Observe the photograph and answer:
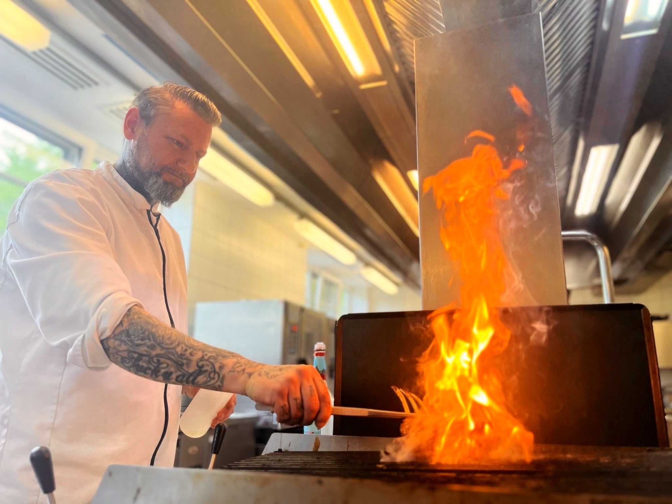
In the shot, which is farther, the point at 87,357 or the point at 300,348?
the point at 300,348

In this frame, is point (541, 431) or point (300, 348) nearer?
point (541, 431)

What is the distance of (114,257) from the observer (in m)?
1.29

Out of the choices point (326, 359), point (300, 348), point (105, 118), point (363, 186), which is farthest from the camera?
point (326, 359)

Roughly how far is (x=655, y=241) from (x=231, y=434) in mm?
3735

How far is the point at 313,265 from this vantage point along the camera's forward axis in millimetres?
7996

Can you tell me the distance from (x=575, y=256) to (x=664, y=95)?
3.72 meters

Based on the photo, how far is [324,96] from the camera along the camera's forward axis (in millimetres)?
2461

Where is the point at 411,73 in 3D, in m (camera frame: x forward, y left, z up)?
(2.35, -0.35, 0.83)

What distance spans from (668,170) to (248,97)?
2462 mm

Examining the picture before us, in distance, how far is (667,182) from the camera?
116 inches

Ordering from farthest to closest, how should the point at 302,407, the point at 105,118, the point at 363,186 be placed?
the point at 105,118 > the point at 363,186 > the point at 302,407

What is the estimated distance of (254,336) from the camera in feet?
15.1

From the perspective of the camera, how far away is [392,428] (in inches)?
56.2

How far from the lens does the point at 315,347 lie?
1.85 metres

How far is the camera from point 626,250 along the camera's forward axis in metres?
4.59

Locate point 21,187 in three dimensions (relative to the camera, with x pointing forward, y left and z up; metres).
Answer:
(3.55, 2.21, 0.45)

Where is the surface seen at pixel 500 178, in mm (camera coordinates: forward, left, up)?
(1601, -521, 231)

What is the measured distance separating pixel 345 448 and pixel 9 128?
344 centimetres

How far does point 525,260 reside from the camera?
153 cm

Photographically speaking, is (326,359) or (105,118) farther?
(326,359)

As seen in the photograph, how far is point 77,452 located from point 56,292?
37 centimetres

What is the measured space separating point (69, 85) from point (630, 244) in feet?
14.8
